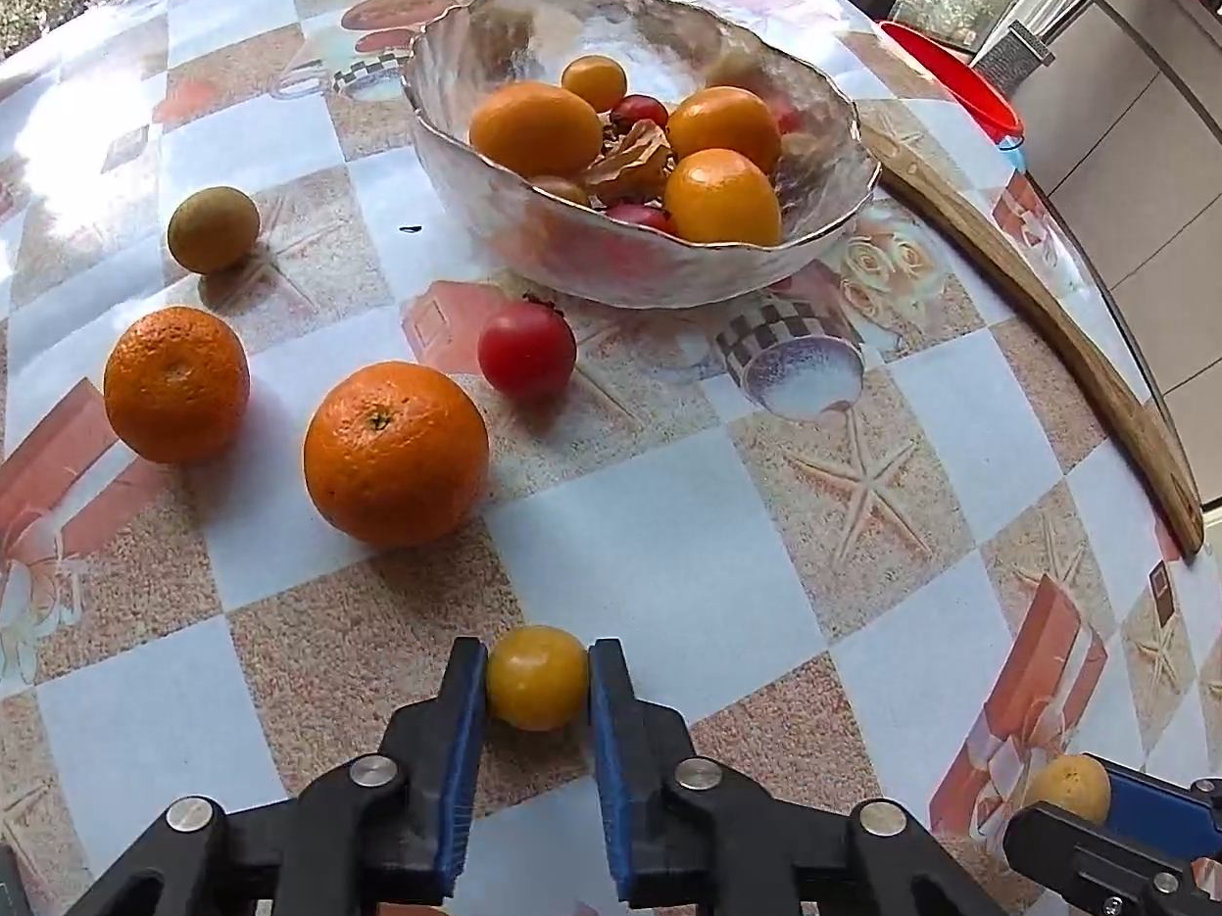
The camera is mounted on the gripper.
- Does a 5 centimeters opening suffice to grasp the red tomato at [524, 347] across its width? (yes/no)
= Yes.
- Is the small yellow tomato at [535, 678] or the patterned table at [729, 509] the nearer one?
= small yellow tomato
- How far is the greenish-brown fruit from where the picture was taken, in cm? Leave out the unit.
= 13.7
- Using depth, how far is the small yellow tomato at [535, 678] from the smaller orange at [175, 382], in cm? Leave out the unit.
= 9.8
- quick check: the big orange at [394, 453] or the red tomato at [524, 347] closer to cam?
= big orange
